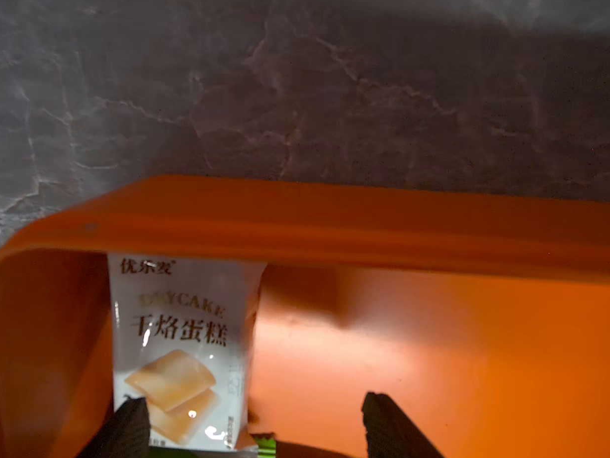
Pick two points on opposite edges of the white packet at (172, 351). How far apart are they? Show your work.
Real size ≈ 4.3 cm
Edges: (113, 348), (249, 357)
Size in the image = sqrt((249 - 113)^2 + (357 - 348)^2) = 136 px
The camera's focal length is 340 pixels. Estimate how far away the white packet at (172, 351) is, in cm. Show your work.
Depth = focal length * real size / size in the image = 340 * 4.3 / 136 = 10.8 cm
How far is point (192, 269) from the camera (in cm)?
9.9
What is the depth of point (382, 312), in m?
0.114
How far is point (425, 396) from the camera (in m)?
0.121
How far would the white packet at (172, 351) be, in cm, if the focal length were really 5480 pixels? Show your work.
Depth = focal length * real size / size in the image = 5480 * 4.3 / 136 = 173.3 cm
